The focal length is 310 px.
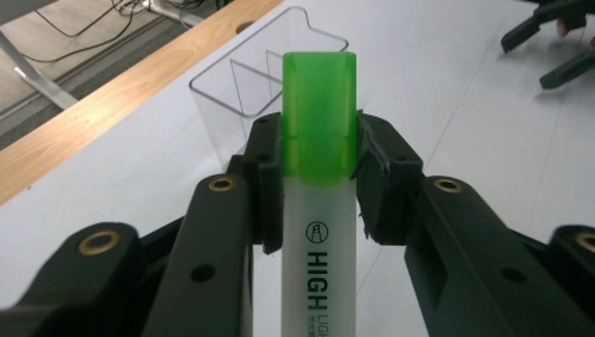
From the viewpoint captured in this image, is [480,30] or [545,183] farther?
[480,30]

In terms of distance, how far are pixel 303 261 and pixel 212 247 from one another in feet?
0.16

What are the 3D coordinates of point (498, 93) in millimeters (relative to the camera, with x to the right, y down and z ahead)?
(230, -86, 345)

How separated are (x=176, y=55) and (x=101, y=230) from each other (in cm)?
43.0

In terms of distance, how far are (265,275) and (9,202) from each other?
0.25m

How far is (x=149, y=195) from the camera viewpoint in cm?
27.8

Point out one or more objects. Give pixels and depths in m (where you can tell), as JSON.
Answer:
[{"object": "clear plastic organizer", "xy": [249, 91]}, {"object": "highlighter", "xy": [319, 197], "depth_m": 0.103}]

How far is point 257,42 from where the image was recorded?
0.25 meters

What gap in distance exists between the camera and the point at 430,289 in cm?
7.4

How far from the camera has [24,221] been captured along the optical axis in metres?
0.27

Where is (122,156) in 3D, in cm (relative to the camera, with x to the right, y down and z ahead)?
(-17.7, -1.2, 30.6)

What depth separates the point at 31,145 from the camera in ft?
1.12

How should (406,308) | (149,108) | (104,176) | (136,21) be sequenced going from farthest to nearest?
1. (136,21)
2. (149,108)
3. (104,176)
4. (406,308)

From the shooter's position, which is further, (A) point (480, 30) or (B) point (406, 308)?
(A) point (480, 30)

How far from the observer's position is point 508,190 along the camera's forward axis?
0.27 m

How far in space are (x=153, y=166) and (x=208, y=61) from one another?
0.553 ft

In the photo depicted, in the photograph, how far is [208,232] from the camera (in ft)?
0.21

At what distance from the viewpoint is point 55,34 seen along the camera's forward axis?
159.1 cm
